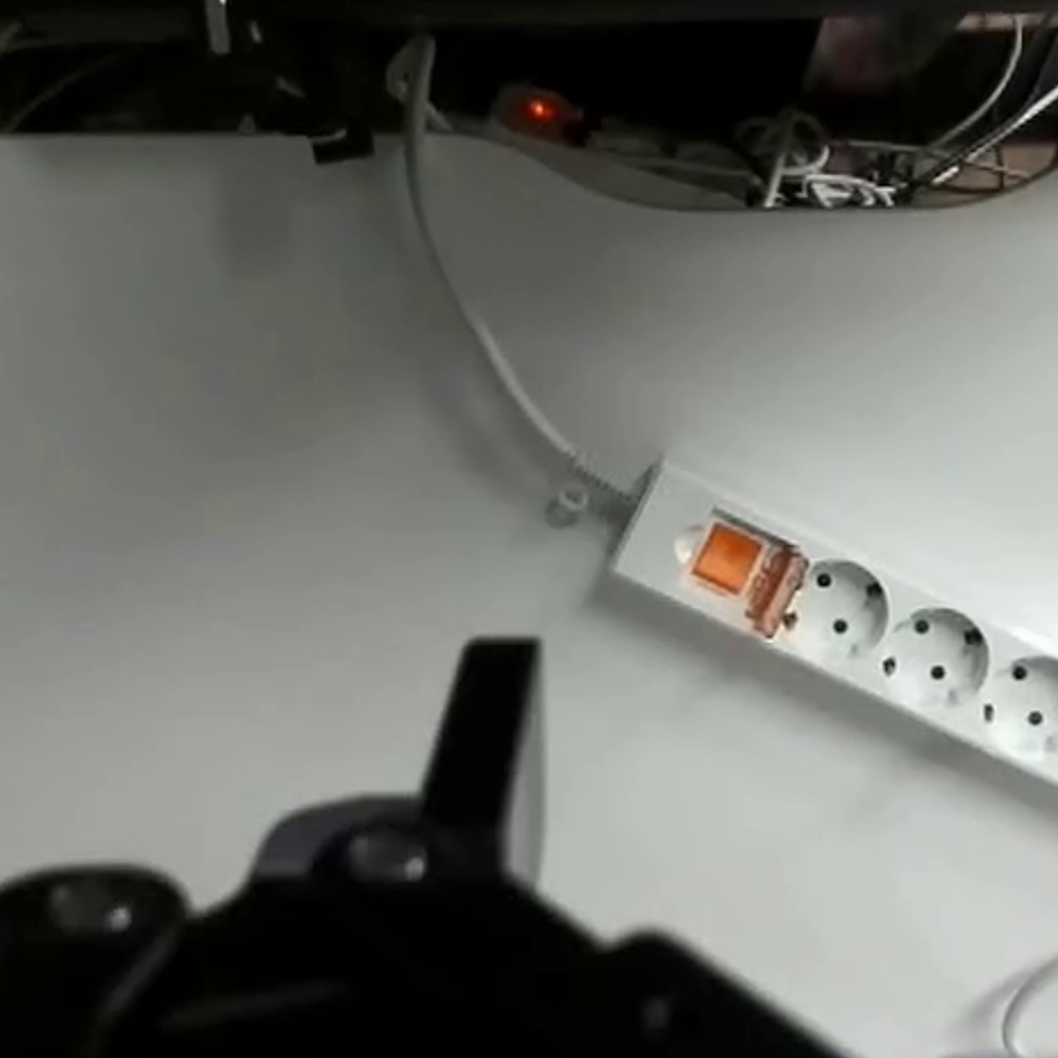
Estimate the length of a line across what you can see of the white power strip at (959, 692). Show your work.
Actual size: about 4.7 cm
Endpoints: (941, 733), (993, 622)
Size in the image = sqrt((993 - 941)^2 + (733 - 622)^2) = 123 px
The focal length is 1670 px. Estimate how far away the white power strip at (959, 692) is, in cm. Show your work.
Distance = focal length * actual size / size in the image = 1670 * 4.7 / 123 = 63.8 cm
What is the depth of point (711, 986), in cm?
9.6
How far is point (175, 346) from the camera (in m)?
0.659
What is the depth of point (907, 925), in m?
0.686
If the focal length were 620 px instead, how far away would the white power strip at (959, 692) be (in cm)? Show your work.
Distance = focal length * actual size / size in the image = 620 * 4.7 / 123 = 23.7 cm
